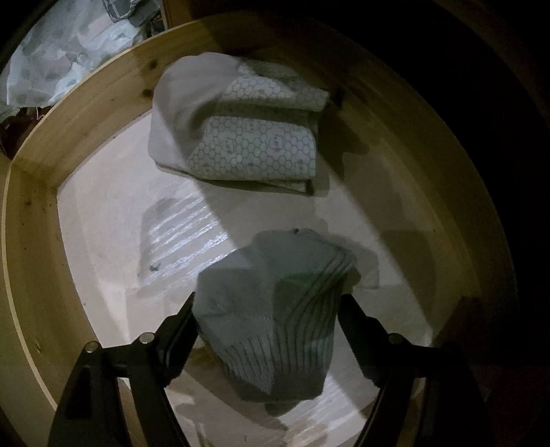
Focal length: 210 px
folded hexagon-print cloth in view	yes
pixel of the grey-green striped underwear	(272, 309)
